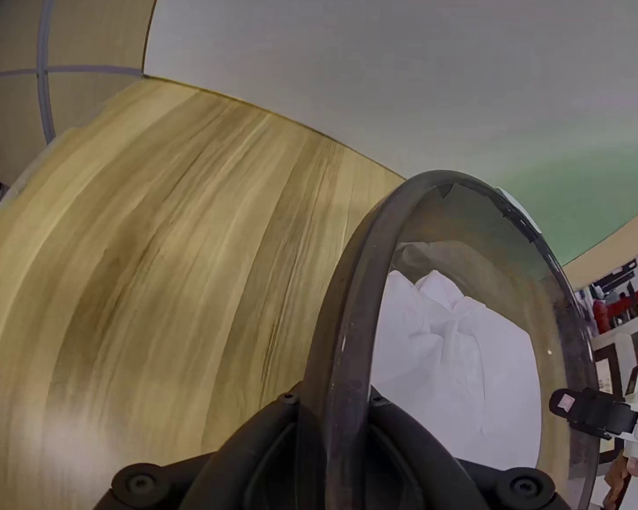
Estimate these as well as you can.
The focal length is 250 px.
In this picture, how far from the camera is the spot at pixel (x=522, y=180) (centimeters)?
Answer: I'd estimate 38 cm.
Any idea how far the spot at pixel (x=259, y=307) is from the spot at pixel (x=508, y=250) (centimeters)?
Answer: 27 cm or so.
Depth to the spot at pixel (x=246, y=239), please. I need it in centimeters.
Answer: Estimated at 25 cm.
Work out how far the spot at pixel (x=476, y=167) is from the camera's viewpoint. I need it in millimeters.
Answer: Around 395 mm.
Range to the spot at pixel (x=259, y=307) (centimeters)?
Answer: The depth is 22 cm.
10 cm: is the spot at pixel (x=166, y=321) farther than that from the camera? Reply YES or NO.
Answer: YES
